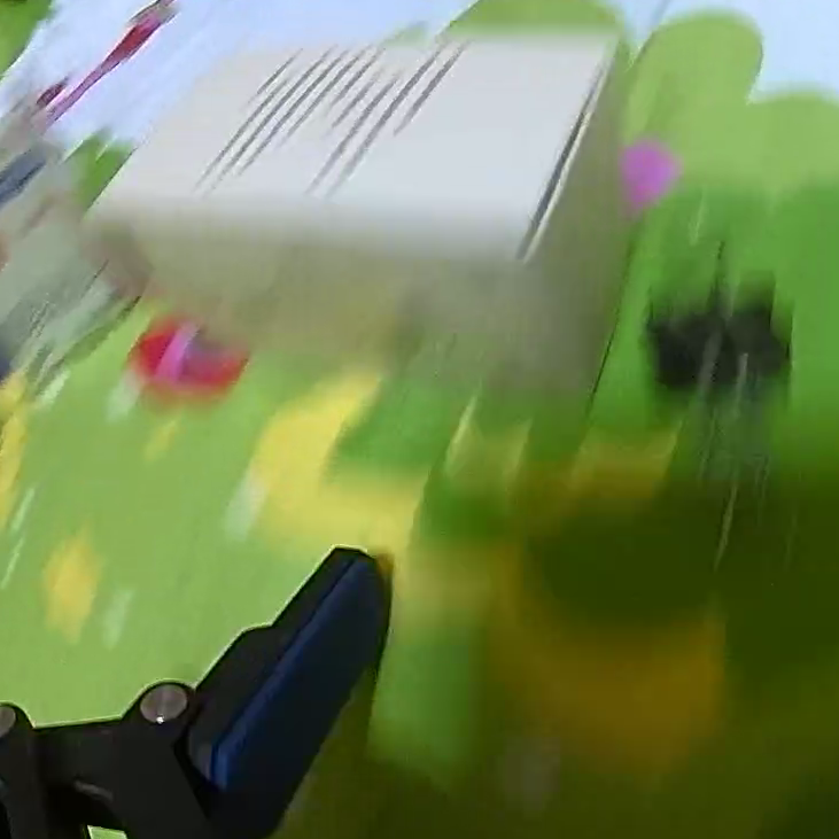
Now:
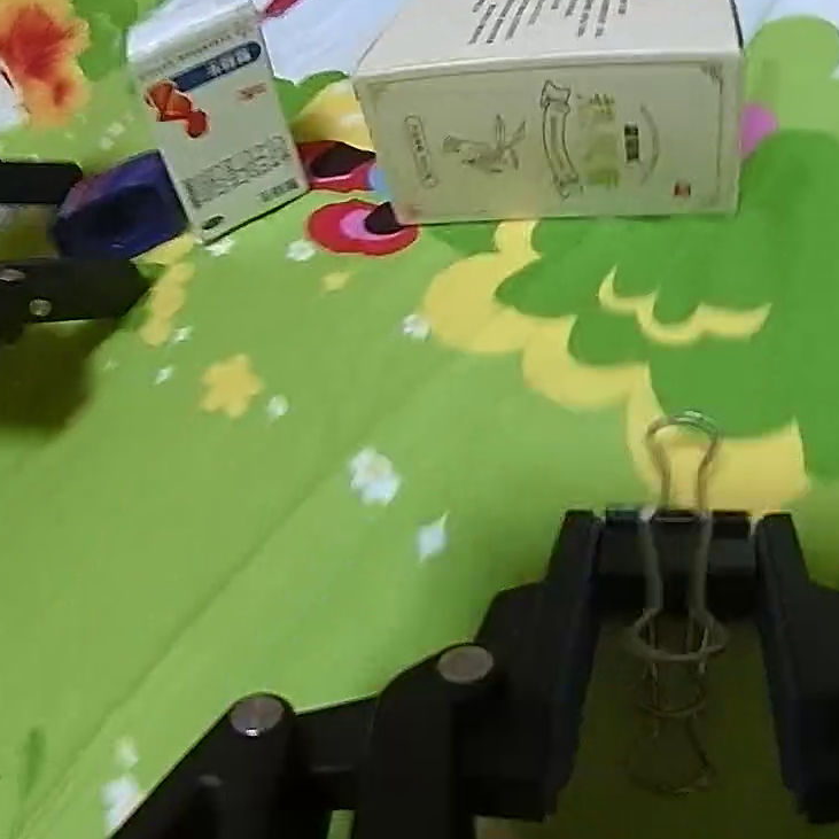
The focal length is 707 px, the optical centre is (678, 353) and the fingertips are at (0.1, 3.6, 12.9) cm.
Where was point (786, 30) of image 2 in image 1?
[687, 34]
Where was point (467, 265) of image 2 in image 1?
[301, 406]
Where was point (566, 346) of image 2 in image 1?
[418, 516]
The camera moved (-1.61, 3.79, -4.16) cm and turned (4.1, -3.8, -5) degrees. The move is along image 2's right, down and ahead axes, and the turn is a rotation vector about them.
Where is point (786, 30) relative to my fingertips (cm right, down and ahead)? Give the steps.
Match in image 1: (687, 34)
Lens distortion: too large to triangulate
Depth ≈ 22.0 cm
Right of the camera ≈ 3.7 cm
Down from the camera ≈ -11.0 cm
Offset = (right, down, depth) - fingertips = (3.7, -11.0, 22.0) - (0.1, 3.6, 12.9) = (3.6, -14.6, 9.1) cm
Between the fingers? no
